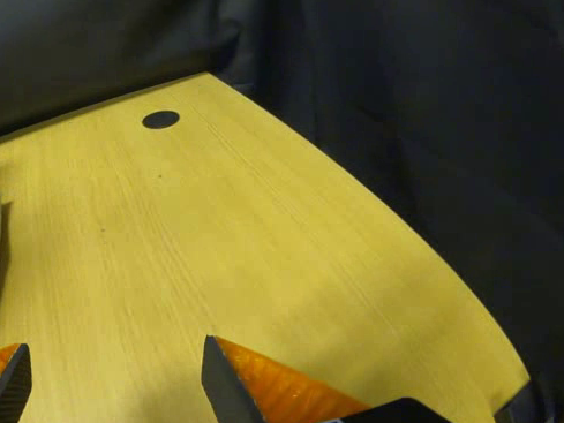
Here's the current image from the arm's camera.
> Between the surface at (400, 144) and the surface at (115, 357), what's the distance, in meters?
0.650 meters.
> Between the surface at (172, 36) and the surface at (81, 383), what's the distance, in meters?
0.554 meters.
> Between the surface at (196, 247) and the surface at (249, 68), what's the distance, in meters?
0.451 meters.
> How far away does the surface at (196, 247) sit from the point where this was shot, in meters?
0.313 meters.
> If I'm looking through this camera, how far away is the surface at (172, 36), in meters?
0.513 meters.
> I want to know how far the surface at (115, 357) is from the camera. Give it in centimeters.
22.8 centimeters.
